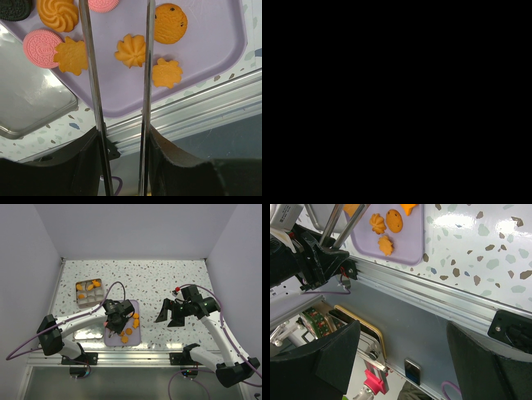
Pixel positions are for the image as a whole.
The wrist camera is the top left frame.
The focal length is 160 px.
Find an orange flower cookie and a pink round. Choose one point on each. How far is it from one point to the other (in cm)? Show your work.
Orange flower cookie: at (131, 51), depth ≈ 18.5 cm
Pink round: at (39, 48), depth ≈ 17.9 cm
Difference across the image ≈ 10.3 cm
Depth difference = 18.5 - 17.9 = 0.6 cm
Straight-line distance = sqrt(difference across the image^2 + depth difference^2) = sqrt(10.3^2 + 0.6^2) = 10.3 cm
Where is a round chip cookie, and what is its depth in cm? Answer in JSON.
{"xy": [170, 24], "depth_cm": 17.0}
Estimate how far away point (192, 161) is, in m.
0.06
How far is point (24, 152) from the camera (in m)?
0.34
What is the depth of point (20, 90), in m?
0.24
